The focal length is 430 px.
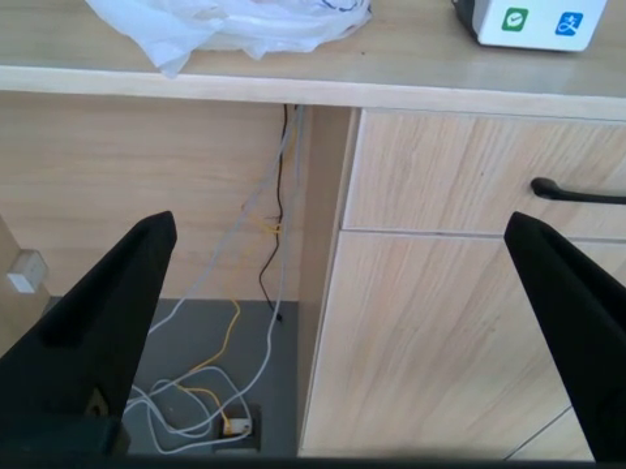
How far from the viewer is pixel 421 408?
2.441 feet

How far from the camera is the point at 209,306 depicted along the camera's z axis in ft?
4.30

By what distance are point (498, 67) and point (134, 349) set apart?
364 mm

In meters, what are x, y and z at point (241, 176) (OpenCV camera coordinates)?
(-0.158, -0.128, 1.001)

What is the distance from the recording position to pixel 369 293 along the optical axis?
0.51 metres

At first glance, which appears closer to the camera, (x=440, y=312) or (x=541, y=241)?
(x=541, y=241)

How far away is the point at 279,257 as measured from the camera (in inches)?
46.96

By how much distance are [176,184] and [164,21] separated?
2.486 feet

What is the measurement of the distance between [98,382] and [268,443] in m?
1.10

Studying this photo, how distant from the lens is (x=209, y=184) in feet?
3.34

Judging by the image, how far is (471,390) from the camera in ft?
2.28

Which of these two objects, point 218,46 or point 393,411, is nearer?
point 218,46

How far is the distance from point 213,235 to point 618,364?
3.590 ft

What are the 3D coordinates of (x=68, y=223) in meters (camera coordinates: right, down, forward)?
(-0.612, -0.026, 1.110)

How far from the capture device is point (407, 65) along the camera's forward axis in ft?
1.16

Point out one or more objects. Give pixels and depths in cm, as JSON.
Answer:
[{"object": "black handle", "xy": [603, 196], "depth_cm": 38.7}]

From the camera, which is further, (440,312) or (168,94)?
(440,312)

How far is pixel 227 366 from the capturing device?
3.907 ft
